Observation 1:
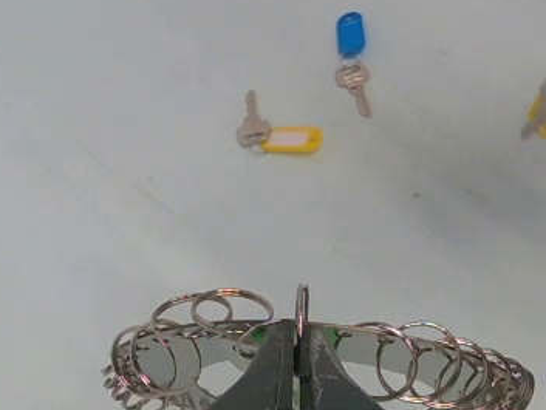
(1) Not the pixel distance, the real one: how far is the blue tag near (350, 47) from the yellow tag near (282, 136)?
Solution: I get 9.7 cm.
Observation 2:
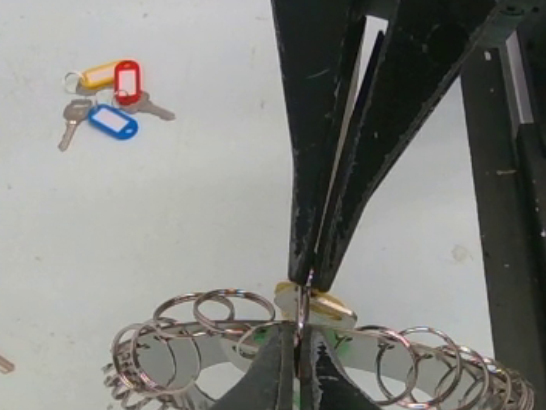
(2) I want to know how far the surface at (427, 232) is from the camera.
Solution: 43.3 cm, roughly.
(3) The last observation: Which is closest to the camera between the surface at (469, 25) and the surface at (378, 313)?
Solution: The surface at (469, 25) is closest.
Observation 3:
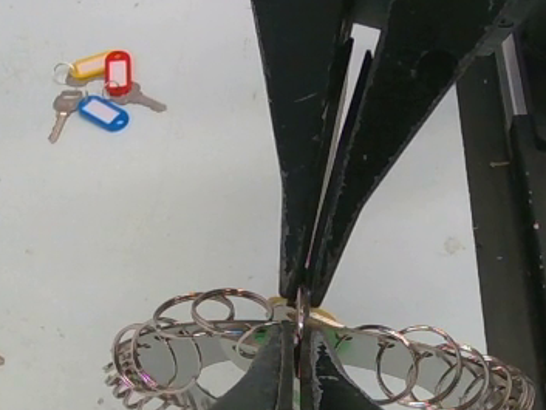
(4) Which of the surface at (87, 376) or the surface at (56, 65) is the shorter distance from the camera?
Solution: Closer: the surface at (87, 376)
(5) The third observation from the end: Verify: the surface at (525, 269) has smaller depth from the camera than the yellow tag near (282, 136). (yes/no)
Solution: Yes
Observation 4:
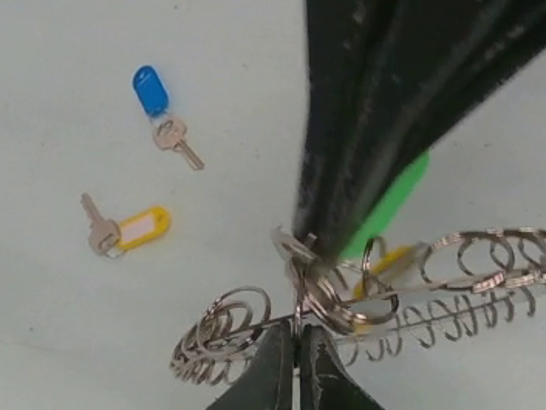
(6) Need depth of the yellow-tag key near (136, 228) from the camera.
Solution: 43.7 cm, roughly.
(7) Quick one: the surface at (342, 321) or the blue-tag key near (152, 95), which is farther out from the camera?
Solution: The more distant is the blue-tag key near (152, 95).
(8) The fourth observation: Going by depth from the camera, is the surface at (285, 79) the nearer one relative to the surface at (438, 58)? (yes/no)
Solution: No
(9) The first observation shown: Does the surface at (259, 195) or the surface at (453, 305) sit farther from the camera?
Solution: The surface at (259, 195) is the more distant one.
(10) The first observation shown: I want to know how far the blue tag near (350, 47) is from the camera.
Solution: 49.1 cm from the camera.
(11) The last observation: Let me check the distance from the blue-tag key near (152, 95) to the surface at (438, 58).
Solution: It comes to 39.0 cm.
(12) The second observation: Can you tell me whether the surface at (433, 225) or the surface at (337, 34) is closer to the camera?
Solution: Going with the surface at (337, 34).
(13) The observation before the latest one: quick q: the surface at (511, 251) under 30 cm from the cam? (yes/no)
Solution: No
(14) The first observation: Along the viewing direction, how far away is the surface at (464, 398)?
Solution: That's 16.7 cm.
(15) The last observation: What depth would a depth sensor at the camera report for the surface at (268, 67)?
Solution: Roughly 46.0 cm from the viewpoint.
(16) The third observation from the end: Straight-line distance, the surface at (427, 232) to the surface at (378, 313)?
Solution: Estimated: 7.4 cm.
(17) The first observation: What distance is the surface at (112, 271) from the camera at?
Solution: 42.7 cm, roughly.
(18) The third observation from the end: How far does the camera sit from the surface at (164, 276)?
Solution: The camera is 43.6 cm from the surface at (164, 276).
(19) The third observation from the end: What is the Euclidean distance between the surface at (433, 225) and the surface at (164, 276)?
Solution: Best guess: 19.8 cm.
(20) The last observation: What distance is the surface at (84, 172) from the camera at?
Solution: Looks like 47.8 cm.
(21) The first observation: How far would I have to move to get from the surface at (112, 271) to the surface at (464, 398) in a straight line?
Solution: That's roughly 31.0 cm.
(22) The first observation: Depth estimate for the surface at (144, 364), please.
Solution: It's about 18.5 cm away.
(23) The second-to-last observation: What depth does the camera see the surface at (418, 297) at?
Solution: Maybe 40.1 cm.
